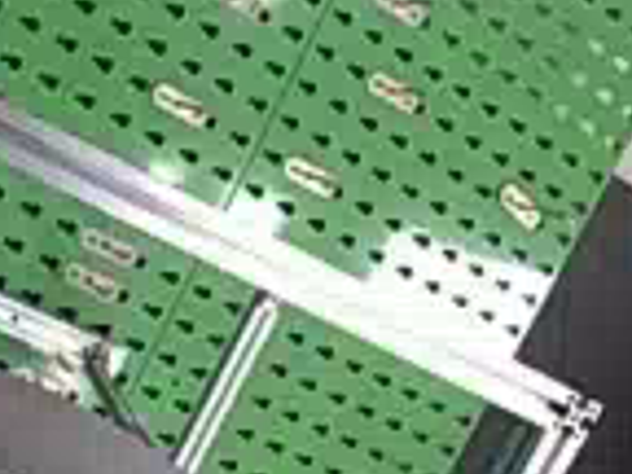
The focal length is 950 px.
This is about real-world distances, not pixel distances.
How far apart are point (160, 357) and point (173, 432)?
0.11m

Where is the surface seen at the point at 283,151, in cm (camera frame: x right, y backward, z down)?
(-4.8, -126.2, -11.0)

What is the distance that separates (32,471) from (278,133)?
3.720 ft

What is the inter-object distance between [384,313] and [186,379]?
2.918ft

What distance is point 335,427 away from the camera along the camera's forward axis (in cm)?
134.7

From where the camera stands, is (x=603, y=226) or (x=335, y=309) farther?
(x=603, y=226)

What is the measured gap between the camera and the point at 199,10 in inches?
47.07

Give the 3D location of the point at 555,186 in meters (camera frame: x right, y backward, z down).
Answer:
(0.330, -1.422, -0.068)

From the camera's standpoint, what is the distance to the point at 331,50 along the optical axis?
4.165ft

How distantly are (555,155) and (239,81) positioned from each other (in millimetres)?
477

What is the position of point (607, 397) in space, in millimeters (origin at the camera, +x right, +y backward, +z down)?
(461, -1598, 261)

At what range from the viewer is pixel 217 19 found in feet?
3.96

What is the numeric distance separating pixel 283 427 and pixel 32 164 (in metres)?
1.01

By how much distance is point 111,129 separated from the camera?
1.17 meters

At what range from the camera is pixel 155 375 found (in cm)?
123.7

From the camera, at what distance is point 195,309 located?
4.084 feet

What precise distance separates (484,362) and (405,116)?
0.92 meters

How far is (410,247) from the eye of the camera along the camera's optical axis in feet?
4.43

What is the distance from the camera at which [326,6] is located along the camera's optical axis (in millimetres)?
1258
